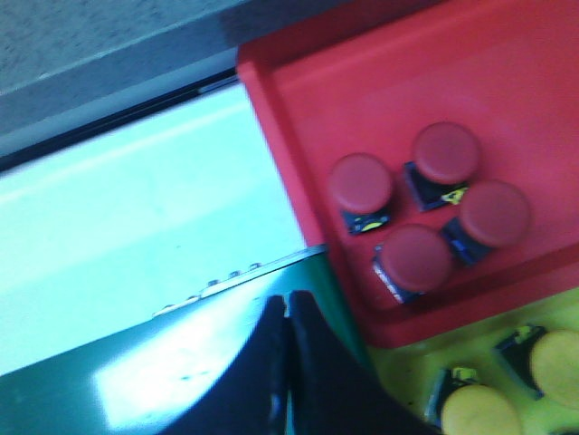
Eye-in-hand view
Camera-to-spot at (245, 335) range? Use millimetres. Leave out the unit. 255
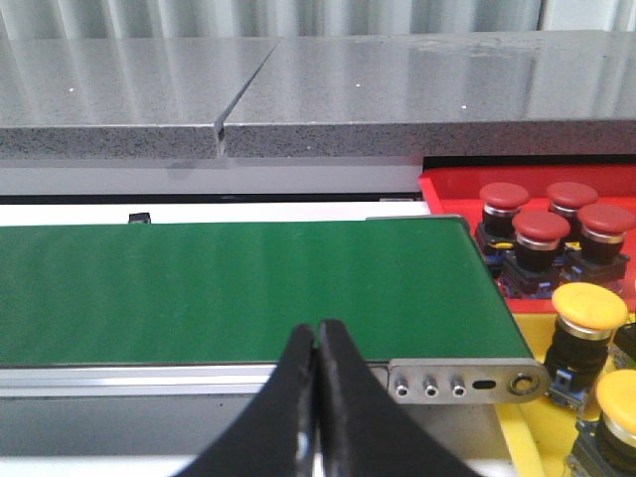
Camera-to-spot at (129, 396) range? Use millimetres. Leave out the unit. 261
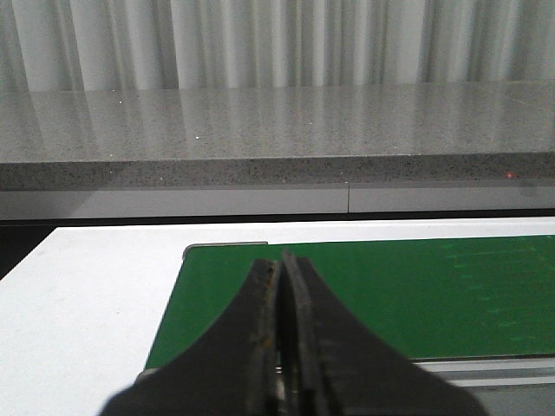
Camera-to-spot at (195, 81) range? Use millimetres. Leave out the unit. 1114
